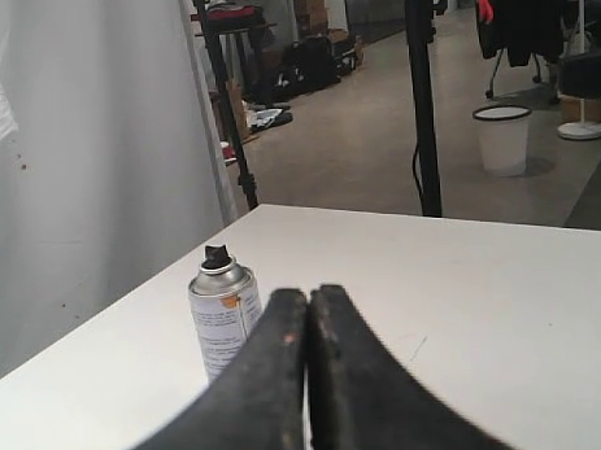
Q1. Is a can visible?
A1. Yep.

